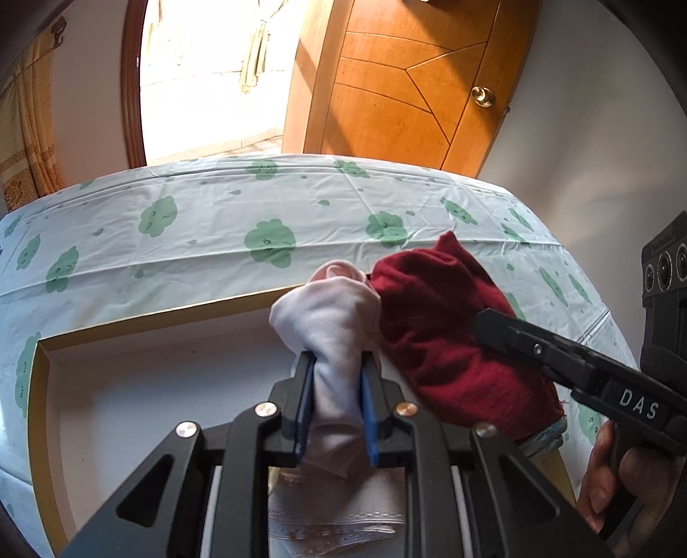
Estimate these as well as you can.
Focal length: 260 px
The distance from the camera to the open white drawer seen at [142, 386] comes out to 11.2 cm.
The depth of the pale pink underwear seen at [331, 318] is 10.1 cm.
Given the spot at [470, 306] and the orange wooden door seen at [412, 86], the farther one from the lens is the orange wooden door seen at [412, 86].
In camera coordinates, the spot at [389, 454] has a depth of 6.1 cm.
